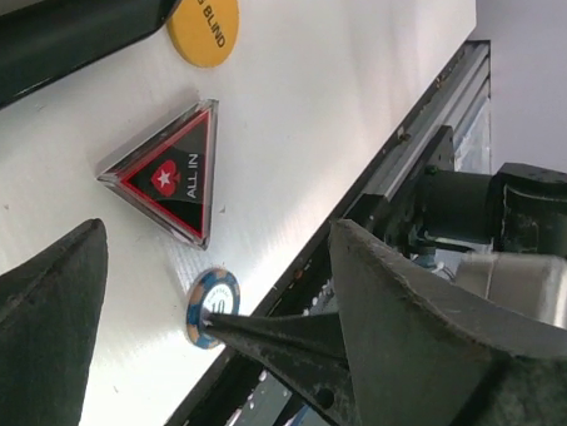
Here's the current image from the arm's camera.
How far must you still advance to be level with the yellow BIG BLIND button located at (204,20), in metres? 0.12 m
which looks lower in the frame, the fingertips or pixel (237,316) pixel (237,316)
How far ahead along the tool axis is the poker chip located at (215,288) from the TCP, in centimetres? 4 cm
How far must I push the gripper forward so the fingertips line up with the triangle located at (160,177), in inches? 2 in
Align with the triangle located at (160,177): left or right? left
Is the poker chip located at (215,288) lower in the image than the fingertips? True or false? true
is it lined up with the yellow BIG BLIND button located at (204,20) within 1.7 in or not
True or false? true
